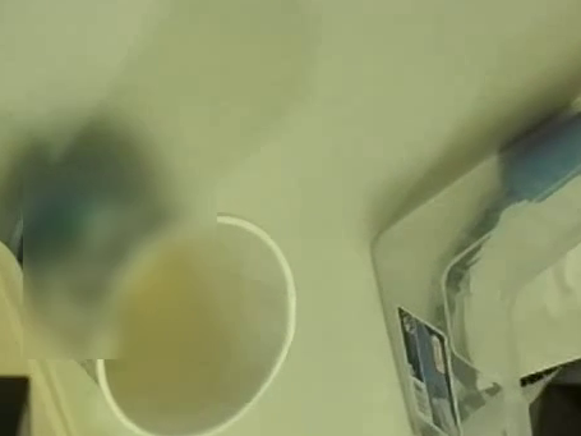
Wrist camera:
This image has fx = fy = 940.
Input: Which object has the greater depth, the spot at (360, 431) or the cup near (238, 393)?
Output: the spot at (360, 431)
